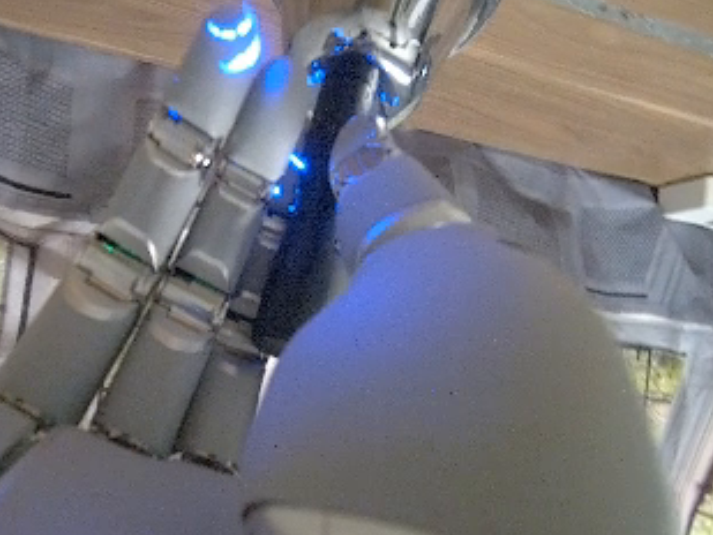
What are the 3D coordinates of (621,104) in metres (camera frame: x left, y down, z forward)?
(-0.286, -0.163, 0.686)

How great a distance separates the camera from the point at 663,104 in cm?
68.6

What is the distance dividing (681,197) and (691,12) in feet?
1.468

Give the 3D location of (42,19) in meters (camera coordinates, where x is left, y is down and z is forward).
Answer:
(0.325, -0.238, 0.508)

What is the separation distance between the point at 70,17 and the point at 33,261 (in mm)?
233

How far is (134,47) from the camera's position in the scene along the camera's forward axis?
0.559 meters

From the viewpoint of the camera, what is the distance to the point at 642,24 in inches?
21.46

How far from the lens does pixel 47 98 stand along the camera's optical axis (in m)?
0.543

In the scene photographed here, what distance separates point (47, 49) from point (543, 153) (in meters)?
0.664

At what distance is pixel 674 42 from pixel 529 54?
119mm

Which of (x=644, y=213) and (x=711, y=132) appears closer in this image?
(x=711, y=132)

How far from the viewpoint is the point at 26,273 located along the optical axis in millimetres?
476

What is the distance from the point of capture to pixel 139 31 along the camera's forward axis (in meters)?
0.532

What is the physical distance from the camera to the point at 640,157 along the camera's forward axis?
32.93 inches

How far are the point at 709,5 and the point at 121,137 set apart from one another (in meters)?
0.552

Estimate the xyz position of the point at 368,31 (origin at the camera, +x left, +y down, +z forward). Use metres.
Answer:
(-0.001, -0.056, 0.146)

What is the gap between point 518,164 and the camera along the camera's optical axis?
0.828 meters

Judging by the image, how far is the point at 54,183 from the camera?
0.529 meters

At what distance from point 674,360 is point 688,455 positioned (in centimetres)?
13.9
